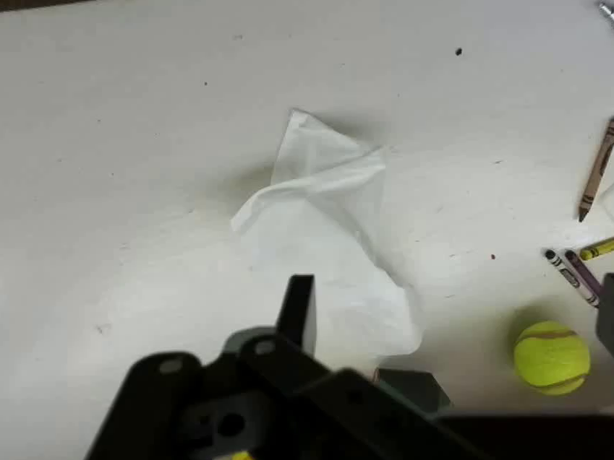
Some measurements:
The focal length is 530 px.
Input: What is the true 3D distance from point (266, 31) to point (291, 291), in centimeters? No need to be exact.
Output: 26cm.
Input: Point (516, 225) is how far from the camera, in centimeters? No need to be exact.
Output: 44cm.
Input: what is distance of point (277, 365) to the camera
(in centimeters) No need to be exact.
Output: 11cm.
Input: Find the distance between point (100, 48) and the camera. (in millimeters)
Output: 348mm.
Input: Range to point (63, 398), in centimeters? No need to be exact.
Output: 42cm.
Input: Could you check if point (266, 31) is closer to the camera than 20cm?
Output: No.
